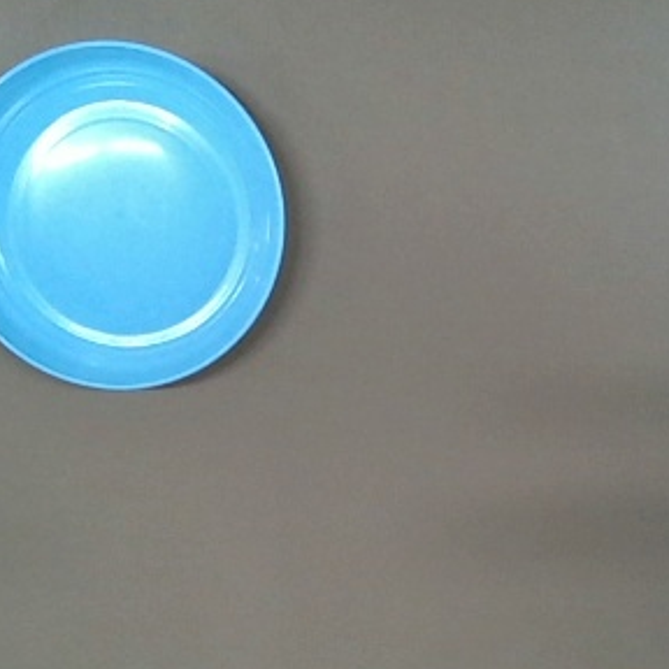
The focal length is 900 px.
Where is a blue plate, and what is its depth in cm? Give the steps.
Location: (112, 212)
Edge pixels: (113, 42), (113, 389)
Apparent size = 389 - 42 = 347 px
Actual size ≈ 19.9 cm
Depth = focal length × actual size / apparent size = 900 × 19.9 / 347 = 51.6 cm
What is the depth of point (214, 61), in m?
0.521
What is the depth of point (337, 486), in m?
0.570
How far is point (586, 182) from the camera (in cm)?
53.3
